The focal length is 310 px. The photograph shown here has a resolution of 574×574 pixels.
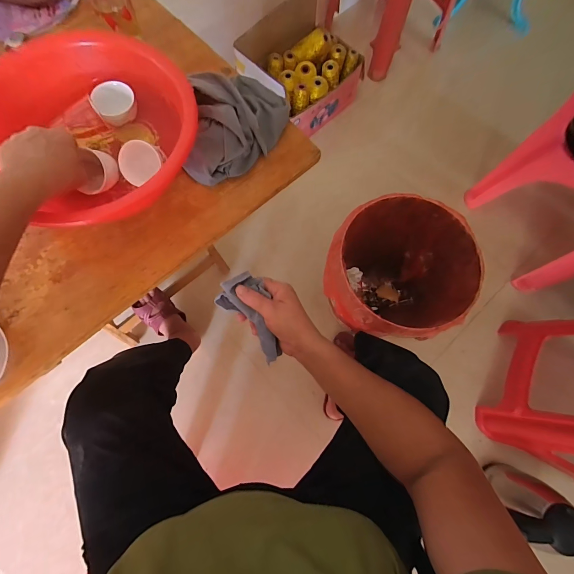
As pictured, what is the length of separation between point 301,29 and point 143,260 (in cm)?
100.4

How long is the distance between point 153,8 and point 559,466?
125.3 cm

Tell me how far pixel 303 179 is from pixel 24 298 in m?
0.944

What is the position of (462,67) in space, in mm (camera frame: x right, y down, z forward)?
(648, -808, 1129)

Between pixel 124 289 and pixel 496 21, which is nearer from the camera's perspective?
pixel 124 289

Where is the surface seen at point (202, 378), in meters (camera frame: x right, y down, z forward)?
(-0.240, 0.260, 0.872)

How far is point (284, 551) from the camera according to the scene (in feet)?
0.809

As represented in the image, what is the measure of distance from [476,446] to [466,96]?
1187 millimetres

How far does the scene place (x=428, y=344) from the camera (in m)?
0.909

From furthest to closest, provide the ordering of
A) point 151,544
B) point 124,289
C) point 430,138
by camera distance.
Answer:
1. point 430,138
2. point 124,289
3. point 151,544

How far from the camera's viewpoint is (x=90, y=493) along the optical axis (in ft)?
1.339

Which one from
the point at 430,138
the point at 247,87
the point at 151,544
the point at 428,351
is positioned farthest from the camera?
the point at 430,138

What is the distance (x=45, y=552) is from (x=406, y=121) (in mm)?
1952

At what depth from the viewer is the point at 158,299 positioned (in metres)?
0.808

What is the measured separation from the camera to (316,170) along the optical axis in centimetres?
113.4

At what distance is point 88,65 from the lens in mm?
406

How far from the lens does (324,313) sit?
3.130 ft

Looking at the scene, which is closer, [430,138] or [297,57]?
[297,57]

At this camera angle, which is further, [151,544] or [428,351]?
[428,351]

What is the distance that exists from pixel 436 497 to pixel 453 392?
0.668m

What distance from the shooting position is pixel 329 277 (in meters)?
0.697

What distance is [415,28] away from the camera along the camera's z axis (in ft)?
4.184

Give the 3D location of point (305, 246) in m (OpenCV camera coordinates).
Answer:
(0.059, -0.127, 0.975)
